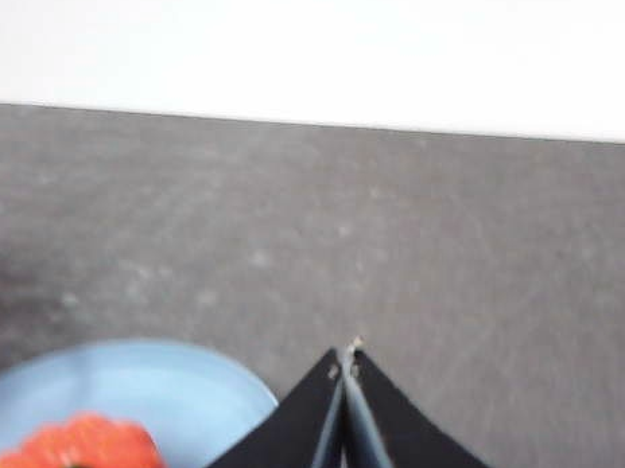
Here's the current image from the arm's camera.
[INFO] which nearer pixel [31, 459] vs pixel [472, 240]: pixel [31, 459]
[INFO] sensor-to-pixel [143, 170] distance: 66.8cm
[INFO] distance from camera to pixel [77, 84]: 84.9cm
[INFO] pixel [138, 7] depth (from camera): 77.5cm
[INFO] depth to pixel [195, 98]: 82.2cm
